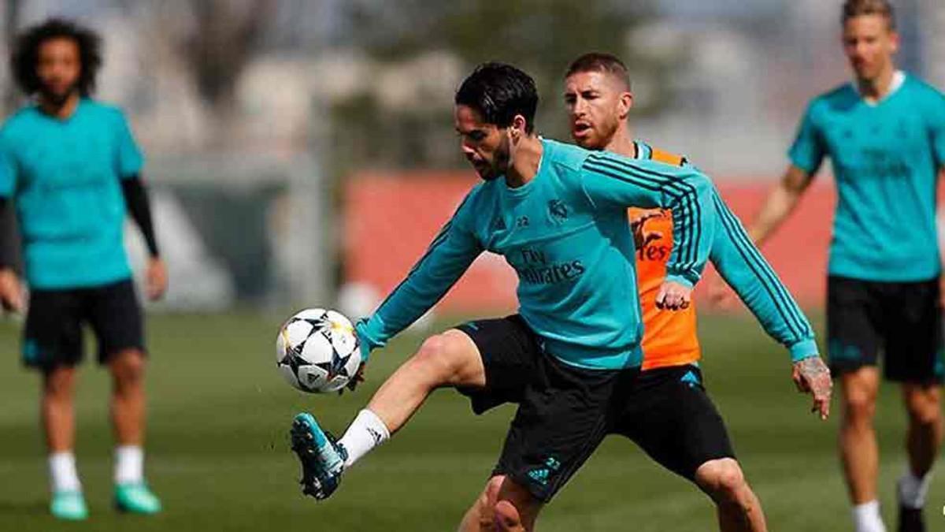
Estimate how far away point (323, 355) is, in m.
16.906
